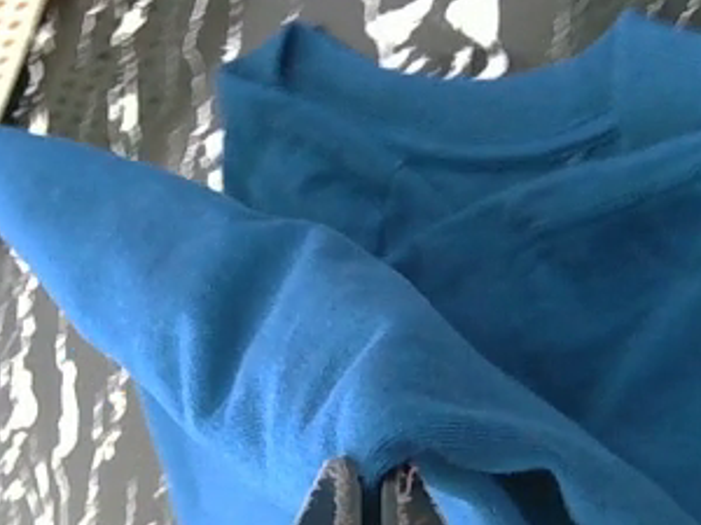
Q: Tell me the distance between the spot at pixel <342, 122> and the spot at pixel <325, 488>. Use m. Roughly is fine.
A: 0.21 m.
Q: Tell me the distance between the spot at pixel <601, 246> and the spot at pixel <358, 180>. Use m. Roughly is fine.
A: 0.10 m.
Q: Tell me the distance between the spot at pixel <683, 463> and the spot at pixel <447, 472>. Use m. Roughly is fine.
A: 0.11 m.
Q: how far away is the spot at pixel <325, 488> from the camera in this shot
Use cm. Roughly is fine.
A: 13 cm.
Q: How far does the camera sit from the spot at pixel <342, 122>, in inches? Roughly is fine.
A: 12 in.
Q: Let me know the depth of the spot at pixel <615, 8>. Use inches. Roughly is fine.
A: 10 in.
